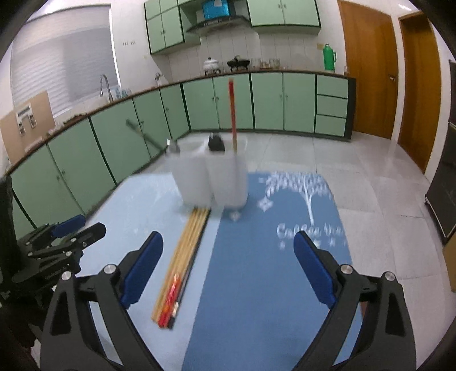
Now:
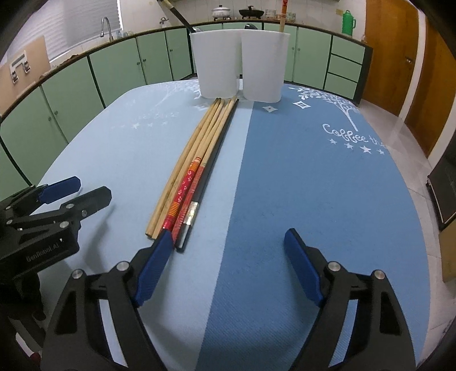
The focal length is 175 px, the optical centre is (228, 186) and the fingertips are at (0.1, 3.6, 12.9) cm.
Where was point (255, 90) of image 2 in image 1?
[222, 198]
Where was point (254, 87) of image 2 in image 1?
[222, 196]
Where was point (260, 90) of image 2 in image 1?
[227, 199]
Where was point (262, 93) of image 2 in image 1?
[229, 201]
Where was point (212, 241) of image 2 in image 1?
[186, 325]
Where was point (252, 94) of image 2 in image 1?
[221, 200]
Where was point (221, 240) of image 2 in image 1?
[191, 324]
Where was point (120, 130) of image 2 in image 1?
[122, 235]
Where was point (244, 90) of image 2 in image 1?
[215, 196]
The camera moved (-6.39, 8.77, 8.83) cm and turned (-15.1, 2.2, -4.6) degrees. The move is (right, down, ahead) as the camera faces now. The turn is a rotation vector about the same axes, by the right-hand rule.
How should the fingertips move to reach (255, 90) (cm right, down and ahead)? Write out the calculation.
Same point in image 1: (222, 198)
Lens distortion: too large to triangulate
Depth ~ 24.7 cm
Right of the camera ~ 4.3 cm
Down from the camera ~ -15.4 cm
From the fingertips = (right, down, depth) - fingertips = (4.3, -15.4, 24.7) - (0.1, 3.6, 12.9) = (4.2, -19.0, 11.8) cm
Between the fingers? no
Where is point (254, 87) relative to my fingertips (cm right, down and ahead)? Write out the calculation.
Same point in image 1: (222, 196)
Lens distortion: too large to triangulate
Depth ~ 24.3 cm
Right of the camera ~ 4.2 cm
Down from the camera ~ -15.7 cm
From the fingertips = (right, down, depth) - fingertips = (4.2, -15.7, 24.3) - (0.1, 3.6, 12.9) = (4.1, -19.3, 11.4) cm
Between the fingers? no
